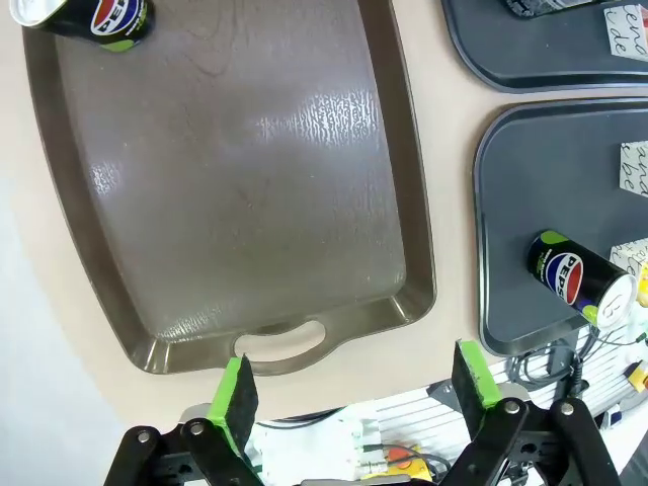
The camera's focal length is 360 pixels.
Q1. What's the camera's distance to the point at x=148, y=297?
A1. 0.303 m

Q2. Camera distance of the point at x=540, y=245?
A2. 0.312 m

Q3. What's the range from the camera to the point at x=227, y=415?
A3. 0.101 m

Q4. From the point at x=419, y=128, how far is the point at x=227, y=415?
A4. 0.253 m

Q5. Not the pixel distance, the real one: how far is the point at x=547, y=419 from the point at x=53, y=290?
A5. 0.396 m

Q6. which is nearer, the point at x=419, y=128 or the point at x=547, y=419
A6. the point at x=547, y=419

